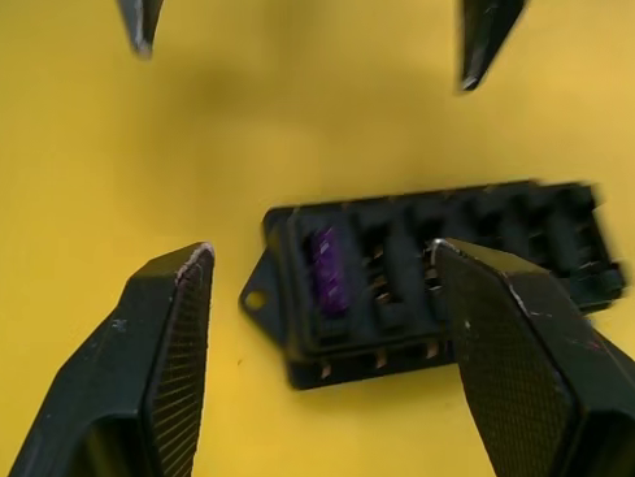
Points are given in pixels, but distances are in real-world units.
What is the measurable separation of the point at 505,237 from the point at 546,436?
0.101m

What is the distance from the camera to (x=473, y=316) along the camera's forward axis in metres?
0.088

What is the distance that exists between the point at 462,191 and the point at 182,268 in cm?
11.0

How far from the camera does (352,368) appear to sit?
147 millimetres

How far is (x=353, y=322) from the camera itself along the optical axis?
141mm

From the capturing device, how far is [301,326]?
0.140 metres

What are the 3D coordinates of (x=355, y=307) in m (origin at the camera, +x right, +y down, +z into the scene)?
(0.010, 0.019, 0.143)

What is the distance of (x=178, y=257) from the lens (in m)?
0.087

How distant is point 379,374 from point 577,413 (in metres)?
0.088

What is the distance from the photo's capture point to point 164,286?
75 millimetres

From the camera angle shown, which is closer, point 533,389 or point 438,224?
point 533,389

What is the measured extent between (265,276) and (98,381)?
3.49 inches

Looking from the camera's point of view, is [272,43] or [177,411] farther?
[272,43]

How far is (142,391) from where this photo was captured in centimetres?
6.0

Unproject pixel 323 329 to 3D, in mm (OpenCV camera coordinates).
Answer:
(1, 24, 139)

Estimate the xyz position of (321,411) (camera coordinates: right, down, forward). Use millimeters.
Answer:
(1, 49, 149)

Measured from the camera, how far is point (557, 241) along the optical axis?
0.165 metres

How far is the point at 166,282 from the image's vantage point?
0.076 meters

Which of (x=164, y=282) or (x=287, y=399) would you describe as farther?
(x=287, y=399)

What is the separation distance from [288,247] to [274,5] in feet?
0.313

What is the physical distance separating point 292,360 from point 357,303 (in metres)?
0.024
